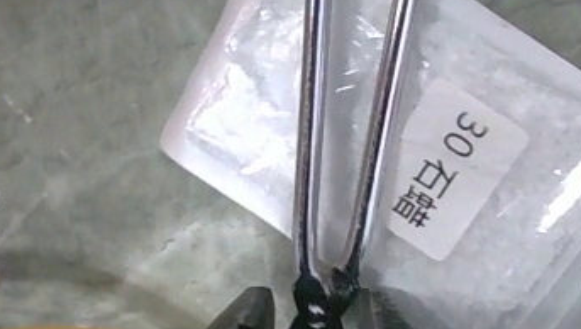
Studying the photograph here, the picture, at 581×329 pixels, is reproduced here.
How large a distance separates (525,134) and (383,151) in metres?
0.03

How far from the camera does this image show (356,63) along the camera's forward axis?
0.14m

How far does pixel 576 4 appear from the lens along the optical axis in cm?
12.3

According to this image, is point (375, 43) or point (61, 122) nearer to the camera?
point (375, 43)

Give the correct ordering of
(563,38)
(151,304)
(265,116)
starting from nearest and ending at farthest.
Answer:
(563,38) → (265,116) → (151,304)

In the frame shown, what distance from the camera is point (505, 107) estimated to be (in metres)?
0.13

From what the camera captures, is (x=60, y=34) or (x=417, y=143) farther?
(x=60, y=34)

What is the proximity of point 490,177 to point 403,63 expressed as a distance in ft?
0.09

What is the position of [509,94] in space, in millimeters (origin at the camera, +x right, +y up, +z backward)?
(39, 12, -129)

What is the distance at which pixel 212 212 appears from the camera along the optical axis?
0.16m

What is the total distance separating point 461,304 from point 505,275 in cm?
1.1

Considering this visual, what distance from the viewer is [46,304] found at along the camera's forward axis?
0.18 metres

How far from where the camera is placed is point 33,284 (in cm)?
18.2

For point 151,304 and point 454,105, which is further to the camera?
point 151,304

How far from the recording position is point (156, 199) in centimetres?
16.3

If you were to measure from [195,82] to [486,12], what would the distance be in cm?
5.9

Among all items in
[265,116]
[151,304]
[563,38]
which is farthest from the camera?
[151,304]

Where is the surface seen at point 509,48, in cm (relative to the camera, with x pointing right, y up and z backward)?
(3.8, 2.0, -12.7)

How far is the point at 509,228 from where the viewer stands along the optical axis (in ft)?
0.44

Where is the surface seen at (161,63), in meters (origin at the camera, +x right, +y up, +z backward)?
(-0.026, 0.020, -0.155)

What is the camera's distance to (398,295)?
144mm
